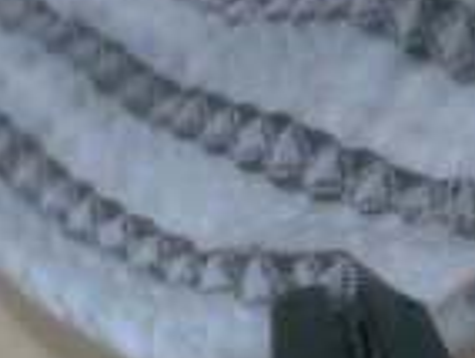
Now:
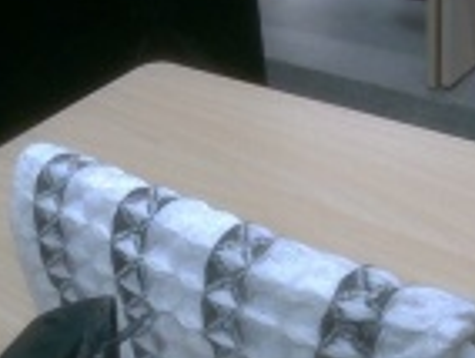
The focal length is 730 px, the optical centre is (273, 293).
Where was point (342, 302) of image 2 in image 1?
moved
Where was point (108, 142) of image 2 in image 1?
out of view
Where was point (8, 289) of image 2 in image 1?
out of view
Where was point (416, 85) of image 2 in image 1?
out of view
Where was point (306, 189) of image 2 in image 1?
out of view
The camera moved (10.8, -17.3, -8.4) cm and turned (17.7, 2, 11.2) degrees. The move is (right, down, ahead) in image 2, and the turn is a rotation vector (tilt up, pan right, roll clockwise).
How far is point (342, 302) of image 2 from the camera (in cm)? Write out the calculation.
Match in image 1: it moved, so can't triangulate
Depth ≈ 14.8 cm
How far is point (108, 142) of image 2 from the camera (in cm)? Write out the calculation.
Match in image 1: out of view, so can't triangulate
Depth ≈ 61.1 cm
